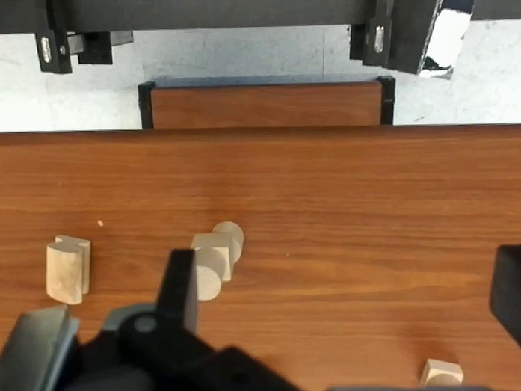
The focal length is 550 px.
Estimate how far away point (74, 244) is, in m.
0.47
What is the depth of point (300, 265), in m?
0.48
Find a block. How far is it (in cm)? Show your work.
Position in the image: (442, 374)
Opposite edges: (422, 372), (463, 372)
Apparent span = 463 - 422 = 41 px
Actual span: about 3.5 cm
Distance from the camera = focal length * actual span / apparent span = 550 * 3.5 / 41 = 47.0 cm
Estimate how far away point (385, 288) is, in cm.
48.3
